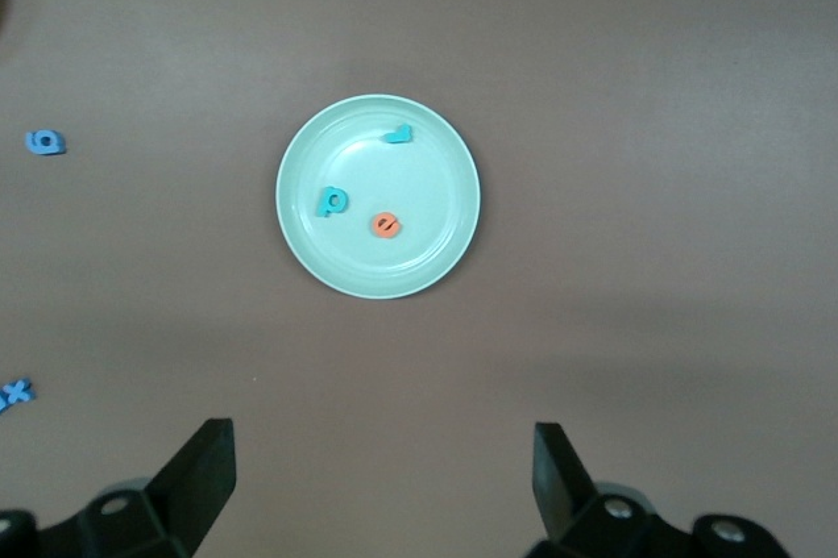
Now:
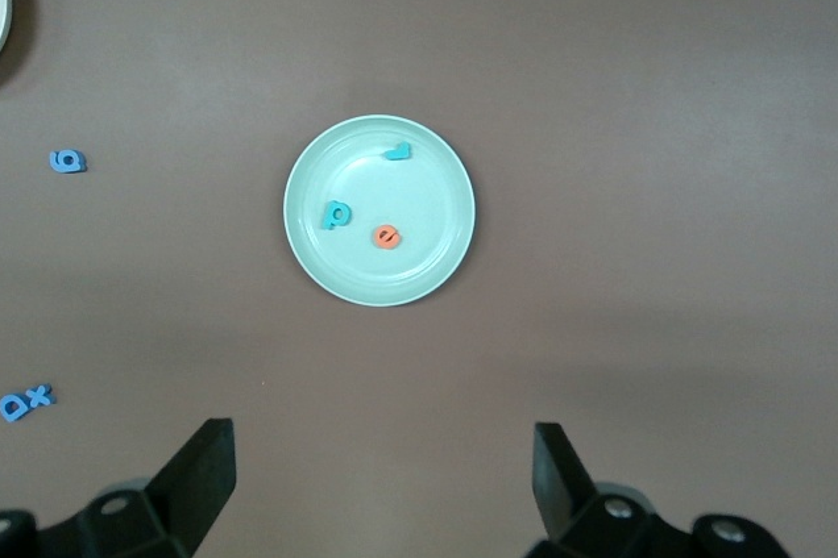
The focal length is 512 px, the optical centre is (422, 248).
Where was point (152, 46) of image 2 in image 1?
[135, 19]
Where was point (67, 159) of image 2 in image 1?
[45, 140]
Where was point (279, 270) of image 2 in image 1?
[272, 260]
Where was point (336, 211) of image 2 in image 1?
[332, 197]
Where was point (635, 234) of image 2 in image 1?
[649, 224]
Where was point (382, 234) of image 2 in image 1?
[381, 223]
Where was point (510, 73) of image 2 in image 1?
[519, 50]
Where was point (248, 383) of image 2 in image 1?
[239, 379]
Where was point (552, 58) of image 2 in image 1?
[564, 35]
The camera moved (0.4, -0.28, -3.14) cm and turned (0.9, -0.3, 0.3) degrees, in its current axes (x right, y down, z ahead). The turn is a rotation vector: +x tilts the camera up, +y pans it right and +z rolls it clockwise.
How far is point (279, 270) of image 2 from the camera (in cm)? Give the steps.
In image 1: (272, 260)
Lens distortion: small
With the camera's turn undone = (272, 260) rotated by (-0.9, 0.3, -0.3) degrees = (275, 269)
Parallax in x = 275 − 279 = -4 px, too small to triangulate
Depth by eye ≈ 56.4 cm
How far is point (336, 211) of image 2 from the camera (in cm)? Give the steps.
In image 1: (332, 197)
Lens distortion: small
With the camera's turn undone = (332, 197) rotated by (-0.9, 0.3, -0.3) degrees = (335, 206)
Parallax in y = 206 − 211 = -5 px, too small to triangulate
Depth by eye ≈ 54.4 cm
